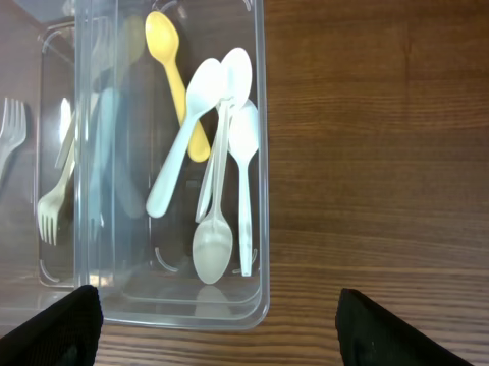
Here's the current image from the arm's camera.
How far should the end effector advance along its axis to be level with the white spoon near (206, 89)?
9.5 inches
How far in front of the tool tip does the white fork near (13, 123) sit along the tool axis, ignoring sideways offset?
11.7 inches
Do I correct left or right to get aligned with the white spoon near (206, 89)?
Left
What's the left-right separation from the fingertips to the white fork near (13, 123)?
9.3 inches to the left
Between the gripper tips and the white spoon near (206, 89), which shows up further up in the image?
The white spoon near (206, 89)
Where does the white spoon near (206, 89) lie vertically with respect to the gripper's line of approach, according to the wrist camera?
0.9 inches up
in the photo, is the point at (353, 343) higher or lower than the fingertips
Lower
